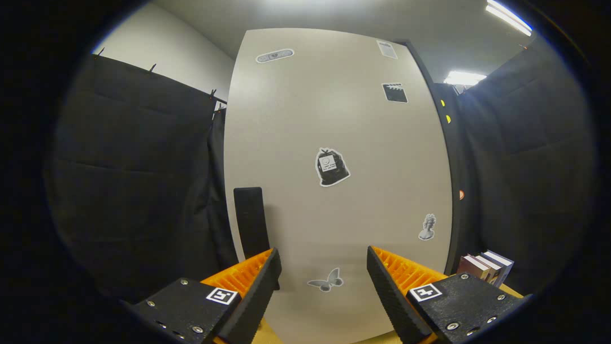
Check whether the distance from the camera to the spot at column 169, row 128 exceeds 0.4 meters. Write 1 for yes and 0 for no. 1
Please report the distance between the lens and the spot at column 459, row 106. 87.9 centimeters
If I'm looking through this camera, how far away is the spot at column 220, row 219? 95.1 centimeters
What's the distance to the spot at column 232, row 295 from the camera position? 7.0 centimeters
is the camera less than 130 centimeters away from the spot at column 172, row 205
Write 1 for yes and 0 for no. 1
